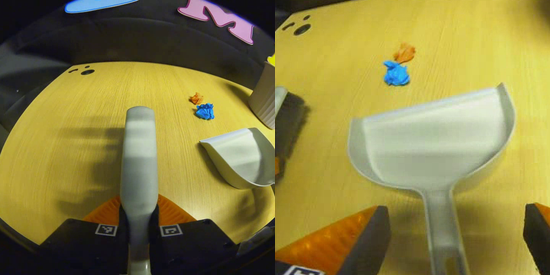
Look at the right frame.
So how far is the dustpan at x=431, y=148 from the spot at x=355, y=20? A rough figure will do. Close to 44 centimeters.
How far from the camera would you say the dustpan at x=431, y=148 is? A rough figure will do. It's about 32 centimeters away.
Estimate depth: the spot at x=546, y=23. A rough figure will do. About 40 centimeters from the camera.
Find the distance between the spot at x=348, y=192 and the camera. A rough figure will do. Depth: 32 centimeters.
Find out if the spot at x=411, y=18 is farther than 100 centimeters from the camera No
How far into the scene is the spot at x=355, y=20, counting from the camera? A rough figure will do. Roughly 57 centimeters from the viewpoint.
